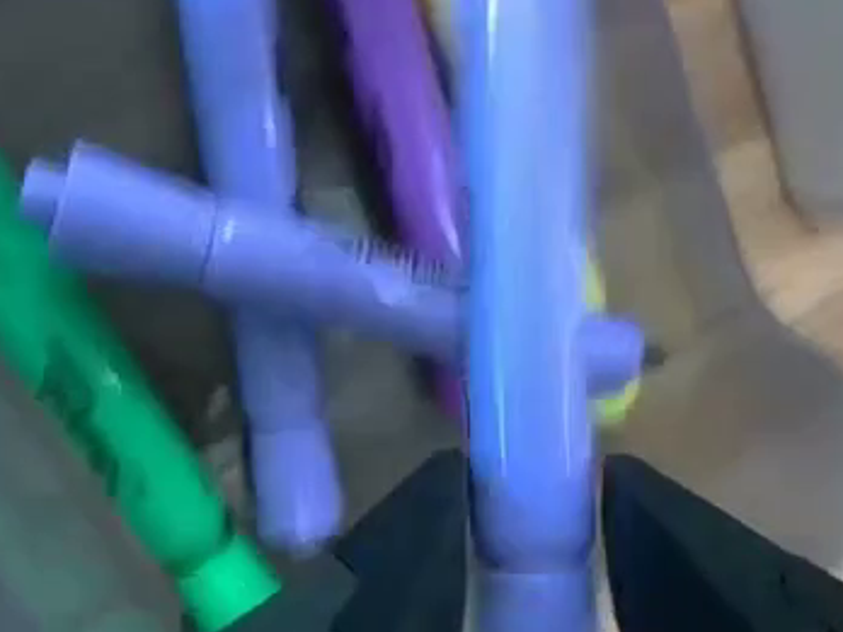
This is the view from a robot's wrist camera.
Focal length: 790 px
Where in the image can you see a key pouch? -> no key pouch in view
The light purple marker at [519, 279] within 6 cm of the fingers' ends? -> yes
